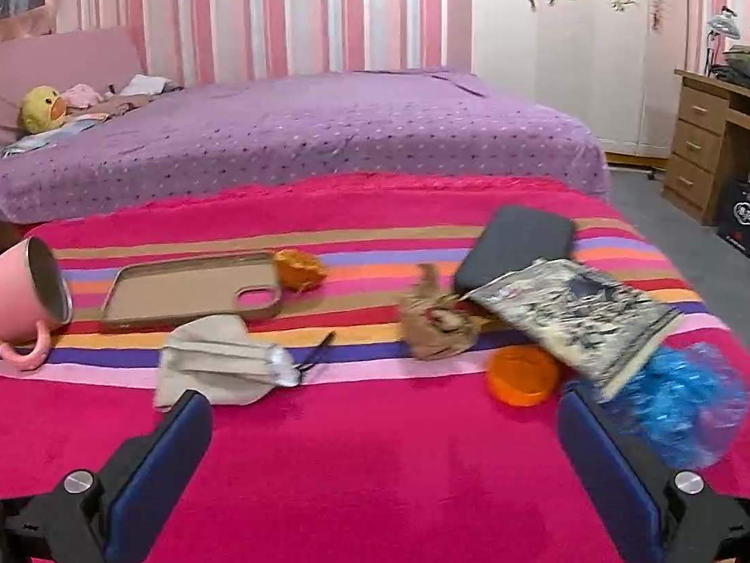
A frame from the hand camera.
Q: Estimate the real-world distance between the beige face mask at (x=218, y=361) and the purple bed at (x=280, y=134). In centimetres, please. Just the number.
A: 85.3
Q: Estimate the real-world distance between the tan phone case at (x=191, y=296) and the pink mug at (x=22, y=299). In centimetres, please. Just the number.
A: 13.8
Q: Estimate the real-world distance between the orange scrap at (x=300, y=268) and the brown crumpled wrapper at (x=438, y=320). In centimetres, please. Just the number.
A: 11.3
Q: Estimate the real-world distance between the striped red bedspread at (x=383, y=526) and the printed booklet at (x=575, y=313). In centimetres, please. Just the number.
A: 15.6
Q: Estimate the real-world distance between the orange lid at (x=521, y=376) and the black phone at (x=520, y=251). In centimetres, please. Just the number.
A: 13.3
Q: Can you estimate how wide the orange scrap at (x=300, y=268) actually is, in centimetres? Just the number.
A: 3.4
